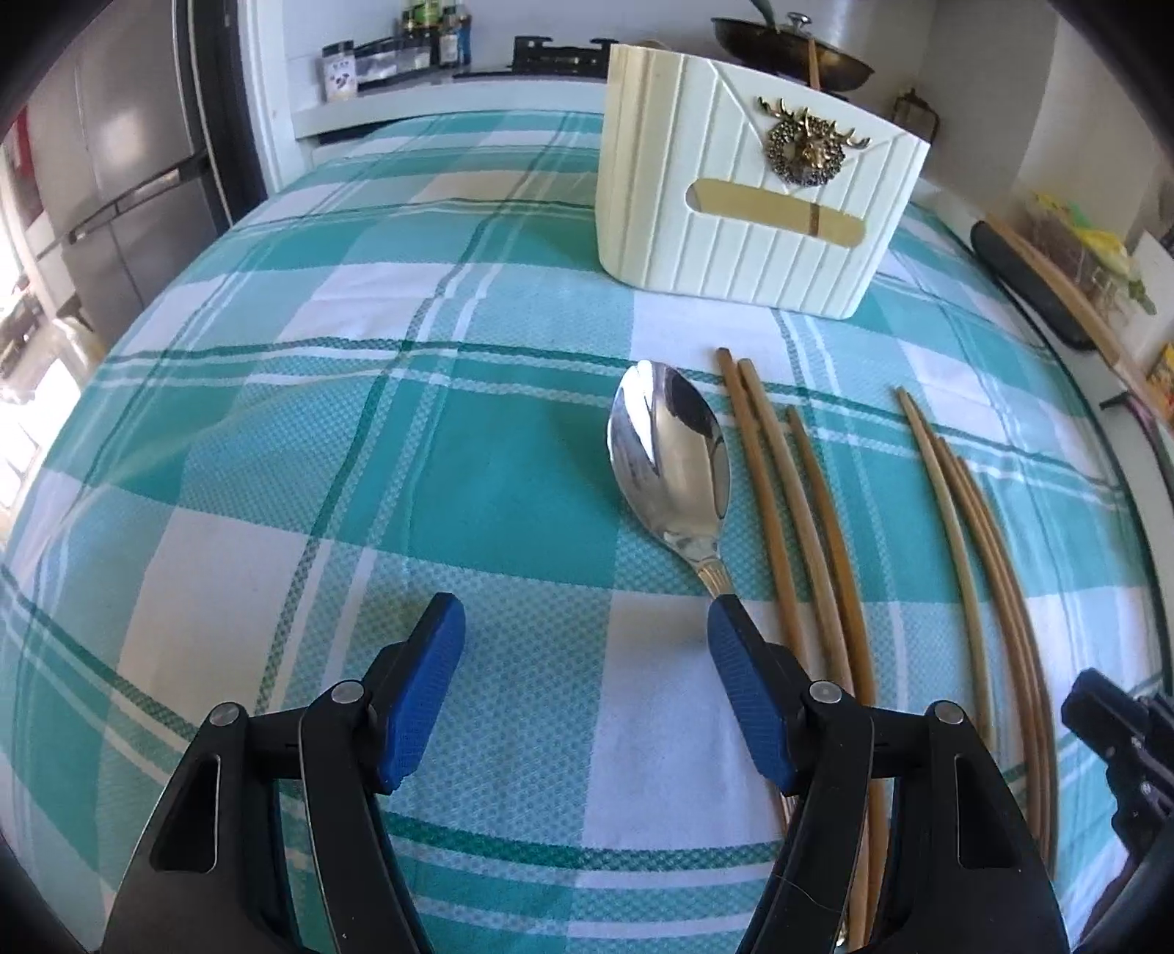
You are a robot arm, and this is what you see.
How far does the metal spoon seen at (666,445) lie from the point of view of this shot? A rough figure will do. Maybe 5 inches.
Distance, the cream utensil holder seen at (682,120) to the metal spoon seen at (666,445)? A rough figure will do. Around 5 inches, point to point.
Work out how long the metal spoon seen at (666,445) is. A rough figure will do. 3 inches or so.
